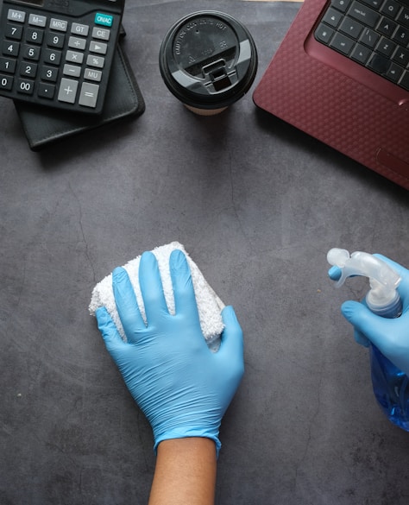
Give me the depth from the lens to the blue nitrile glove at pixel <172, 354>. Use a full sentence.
In this image, the depth of the blue nitrile glove at pixel <172, 354> is roughly 74 centimeters.
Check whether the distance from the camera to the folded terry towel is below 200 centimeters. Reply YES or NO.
YES
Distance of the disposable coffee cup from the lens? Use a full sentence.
In camera coordinates, the disposable coffee cup has a depth of 71 centimeters.
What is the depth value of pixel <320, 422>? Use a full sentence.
Looking through the camera, pixel <320, 422> is about 77 centimeters away.
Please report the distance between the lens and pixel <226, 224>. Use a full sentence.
Seen from the camera, pixel <226, 224> lies at a depth of 78 centimeters.
